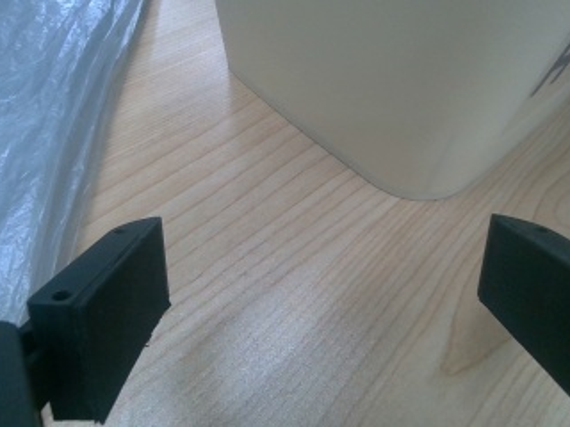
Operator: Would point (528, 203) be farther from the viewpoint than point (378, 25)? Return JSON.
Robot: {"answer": true}
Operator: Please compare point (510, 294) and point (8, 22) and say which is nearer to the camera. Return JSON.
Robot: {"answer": "point (510, 294)"}
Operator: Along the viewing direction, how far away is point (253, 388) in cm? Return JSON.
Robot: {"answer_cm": 11.2}
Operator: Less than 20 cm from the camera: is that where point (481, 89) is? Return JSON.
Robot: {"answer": true}
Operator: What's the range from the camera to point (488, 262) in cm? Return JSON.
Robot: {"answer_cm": 9.5}
